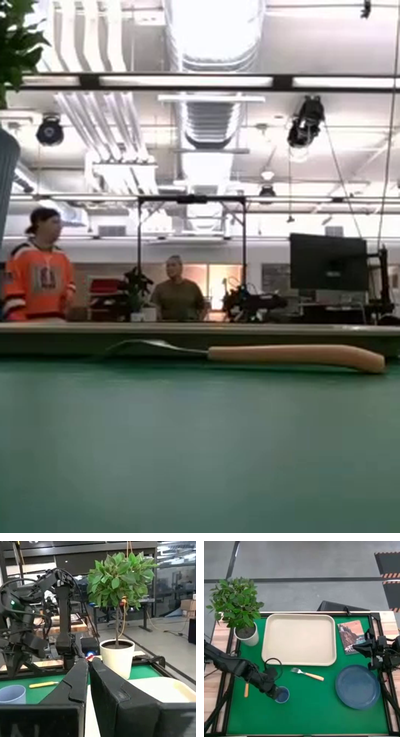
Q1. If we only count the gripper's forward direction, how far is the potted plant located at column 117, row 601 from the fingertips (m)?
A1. 0.422 m

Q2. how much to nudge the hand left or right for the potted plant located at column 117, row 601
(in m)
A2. right: 0.108 m

